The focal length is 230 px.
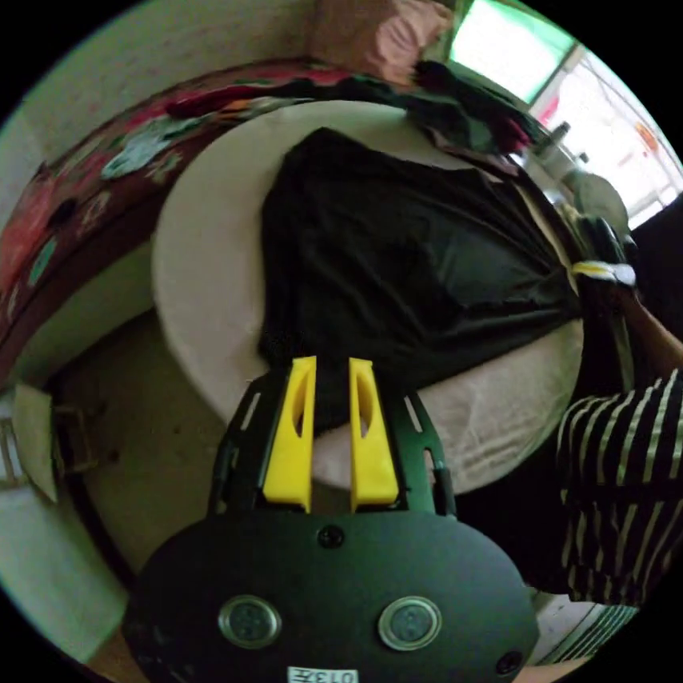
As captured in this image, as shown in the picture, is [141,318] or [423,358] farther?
[141,318]

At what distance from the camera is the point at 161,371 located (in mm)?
887

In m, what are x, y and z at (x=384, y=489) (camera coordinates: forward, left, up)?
(0.059, -0.014, -0.045)

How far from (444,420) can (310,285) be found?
0.808ft

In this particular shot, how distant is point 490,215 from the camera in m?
0.39

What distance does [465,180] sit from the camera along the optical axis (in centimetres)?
39.2

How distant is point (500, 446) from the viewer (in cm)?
27.4

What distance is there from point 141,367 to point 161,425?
31.2 centimetres

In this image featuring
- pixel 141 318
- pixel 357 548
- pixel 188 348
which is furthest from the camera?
pixel 141 318

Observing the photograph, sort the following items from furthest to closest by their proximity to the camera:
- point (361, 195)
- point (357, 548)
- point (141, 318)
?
point (141, 318) > point (361, 195) > point (357, 548)

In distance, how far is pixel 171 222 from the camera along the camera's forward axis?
0.28 m

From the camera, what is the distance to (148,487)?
72.8cm

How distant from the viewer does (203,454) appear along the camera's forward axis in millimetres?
851

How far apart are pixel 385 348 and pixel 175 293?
0.29 metres

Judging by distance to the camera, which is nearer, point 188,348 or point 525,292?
point 188,348

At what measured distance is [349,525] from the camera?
44mm

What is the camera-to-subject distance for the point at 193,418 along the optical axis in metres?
0.88

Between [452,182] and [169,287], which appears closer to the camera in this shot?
[169,287]

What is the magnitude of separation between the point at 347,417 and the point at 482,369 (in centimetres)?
21.5

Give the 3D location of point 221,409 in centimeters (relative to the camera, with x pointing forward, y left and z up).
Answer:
(23.1, 13.9, -7.6)

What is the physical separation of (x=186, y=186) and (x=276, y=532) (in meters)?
0.51

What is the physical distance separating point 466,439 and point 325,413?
200mm

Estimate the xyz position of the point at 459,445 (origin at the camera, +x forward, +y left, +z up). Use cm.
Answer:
(26.1, -16.2, -13.8)
